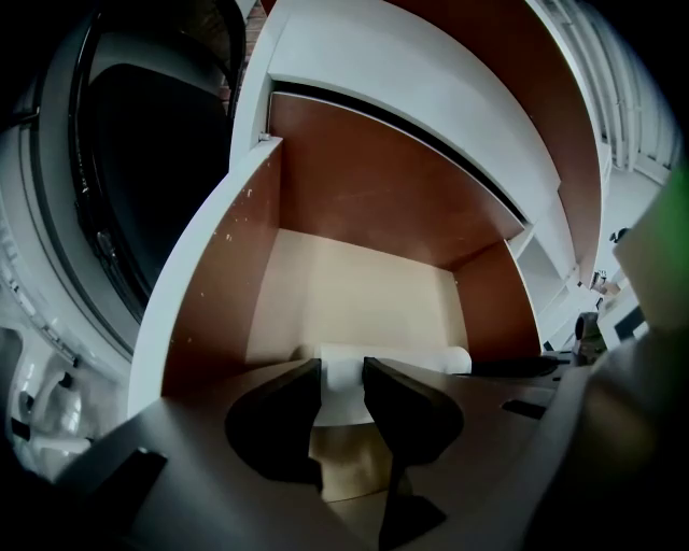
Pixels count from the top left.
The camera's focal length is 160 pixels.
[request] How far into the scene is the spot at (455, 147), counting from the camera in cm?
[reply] about 8.4 centimeters
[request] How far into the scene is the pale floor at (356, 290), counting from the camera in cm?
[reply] about 16.7 centimeters
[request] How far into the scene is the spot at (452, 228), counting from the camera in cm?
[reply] about 15.8 centimeters
